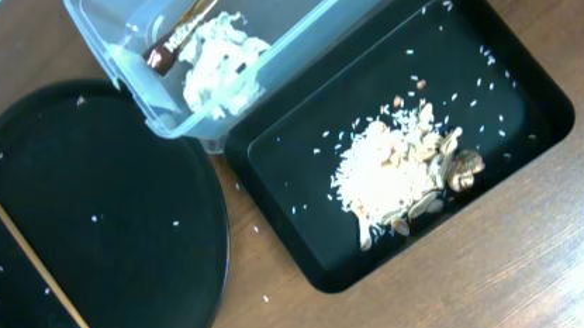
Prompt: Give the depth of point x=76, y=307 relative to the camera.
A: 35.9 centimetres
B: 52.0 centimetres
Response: B: 52.0 centimetres

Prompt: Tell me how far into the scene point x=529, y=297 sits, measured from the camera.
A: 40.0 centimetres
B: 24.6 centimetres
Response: A: 40.0 centimetres

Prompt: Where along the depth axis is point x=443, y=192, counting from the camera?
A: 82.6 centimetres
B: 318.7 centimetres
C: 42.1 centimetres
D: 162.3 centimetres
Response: C: 42.1 centimetres

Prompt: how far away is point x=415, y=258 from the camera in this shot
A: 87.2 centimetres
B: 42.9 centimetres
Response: B: 42.9 centimetres

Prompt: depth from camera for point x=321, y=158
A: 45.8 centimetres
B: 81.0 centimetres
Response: A: 45.8 centimetres

